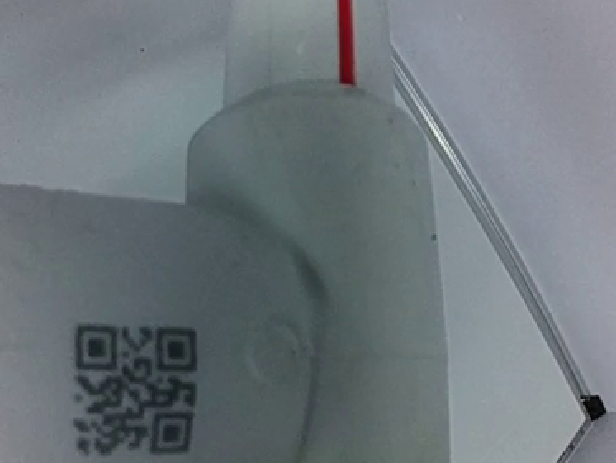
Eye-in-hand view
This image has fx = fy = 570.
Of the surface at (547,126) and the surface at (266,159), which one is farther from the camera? The surface at (547,126)
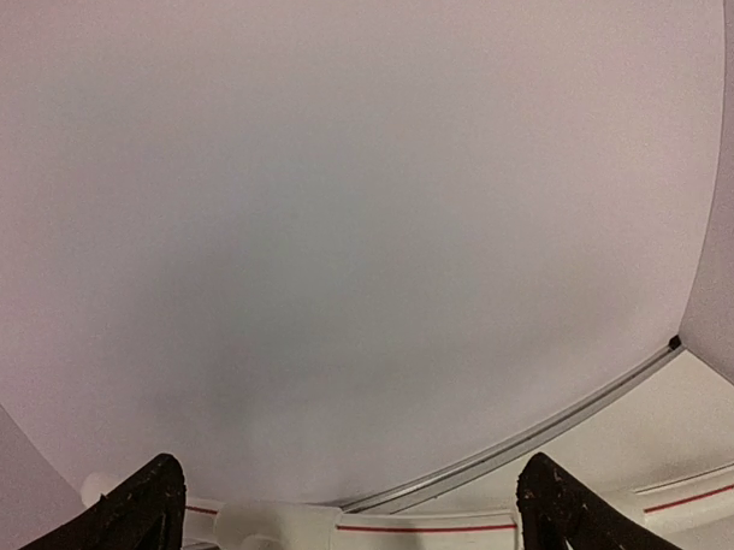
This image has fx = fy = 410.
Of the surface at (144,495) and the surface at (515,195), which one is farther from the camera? The surface at (515,195)
